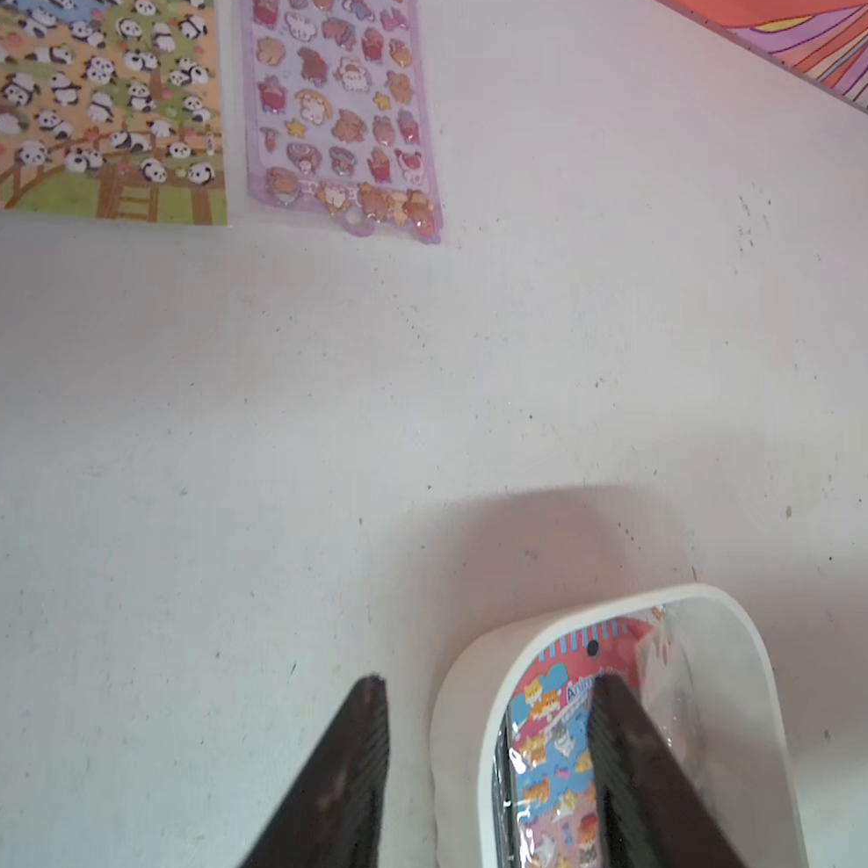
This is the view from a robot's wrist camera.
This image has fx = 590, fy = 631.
State the lateral offset of the white storage box at 749,785 with respect to the gripper tips. [millimeters] Return JSON. Count right as positive.
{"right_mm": 131}
left/right distance from the fingertips to the sticker sheet at 75,42
[millimeters] Return JSON. Use signs: + is right.
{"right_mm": -165}
In the gripper's frame, where vertically is the sticker sheet at 75,42 compared with the gripper's line of pointing in millimeters? Return JSON. Use signs: + is up.
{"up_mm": 94}
